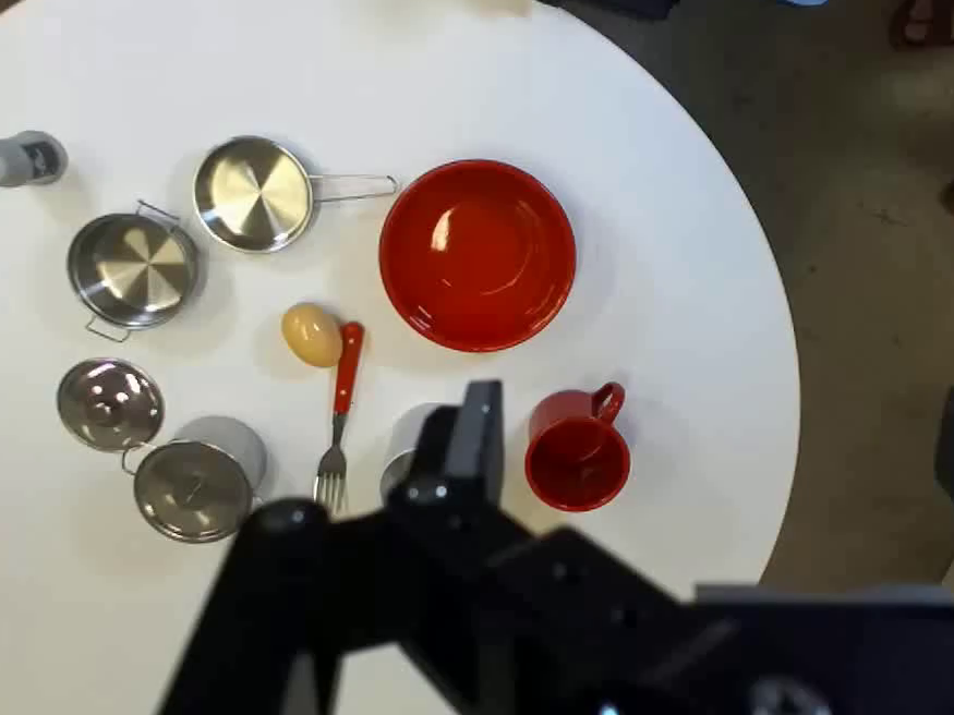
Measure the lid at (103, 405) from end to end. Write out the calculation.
Physical size ≈ 9.4 cm
Endpoints: (57, 405), (162, 405)
Apparent size = 162 - 57 = 105 px
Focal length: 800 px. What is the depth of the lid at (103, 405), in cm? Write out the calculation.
Distance from the camera = focal length × physical size / apparent size = 800 × 9.4 / 105 = 71.6 cm
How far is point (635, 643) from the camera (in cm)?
8.1
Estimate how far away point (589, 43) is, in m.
0.67
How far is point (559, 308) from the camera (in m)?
0.66
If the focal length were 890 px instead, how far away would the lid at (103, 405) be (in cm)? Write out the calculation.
Distance from the camera = focal length × physical size / apparent size = 890 × 9.4 / 105 = 79.7 cm
